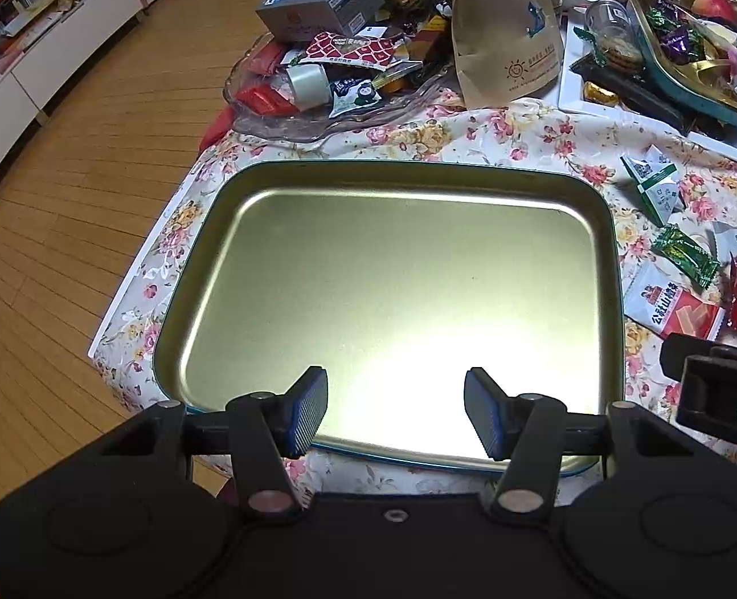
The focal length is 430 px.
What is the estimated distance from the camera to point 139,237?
0.777 meters

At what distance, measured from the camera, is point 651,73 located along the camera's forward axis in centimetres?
28.9

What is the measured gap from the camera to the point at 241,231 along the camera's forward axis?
0.336 metres

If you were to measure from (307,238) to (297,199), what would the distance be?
43 millimetres

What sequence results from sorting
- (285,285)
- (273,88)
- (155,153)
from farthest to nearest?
(155,153)
(273,88)
(285,285)

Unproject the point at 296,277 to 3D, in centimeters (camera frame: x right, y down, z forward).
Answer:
(-5.3, -1.6, 30.7)

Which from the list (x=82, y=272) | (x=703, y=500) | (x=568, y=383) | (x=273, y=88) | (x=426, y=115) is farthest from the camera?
(x=82, y=272)

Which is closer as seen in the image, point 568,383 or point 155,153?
point 568,383

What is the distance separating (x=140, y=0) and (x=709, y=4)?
2073mm

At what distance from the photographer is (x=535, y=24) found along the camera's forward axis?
307mm

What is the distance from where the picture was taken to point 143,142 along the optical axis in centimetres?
93.8

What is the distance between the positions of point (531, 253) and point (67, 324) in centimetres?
87.7

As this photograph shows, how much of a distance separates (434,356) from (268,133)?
0.780 ft

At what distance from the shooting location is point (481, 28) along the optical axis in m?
0.300

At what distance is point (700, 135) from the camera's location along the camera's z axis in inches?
11.09

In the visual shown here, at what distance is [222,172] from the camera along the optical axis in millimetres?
358

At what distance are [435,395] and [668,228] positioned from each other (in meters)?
0.221

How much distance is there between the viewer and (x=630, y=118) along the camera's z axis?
302mm

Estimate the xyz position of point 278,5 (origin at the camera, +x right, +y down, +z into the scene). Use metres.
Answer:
(-0.100, -0.306, 0.363)

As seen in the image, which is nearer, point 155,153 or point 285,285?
point 285,285

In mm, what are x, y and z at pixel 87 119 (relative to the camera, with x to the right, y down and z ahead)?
(-954, -580, 1102)

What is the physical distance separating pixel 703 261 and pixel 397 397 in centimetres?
24.3

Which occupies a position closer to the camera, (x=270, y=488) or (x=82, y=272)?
(x=270, y=488)
